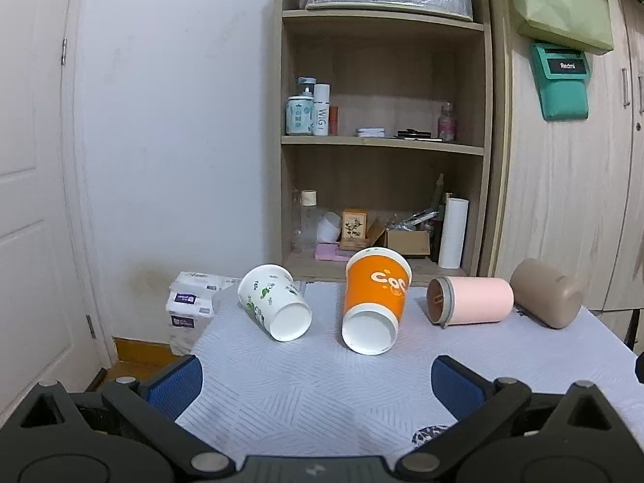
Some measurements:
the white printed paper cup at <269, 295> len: 10 cm
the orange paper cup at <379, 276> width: 7 cm
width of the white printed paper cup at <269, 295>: 6 cm
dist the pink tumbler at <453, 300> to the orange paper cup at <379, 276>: 10 cm
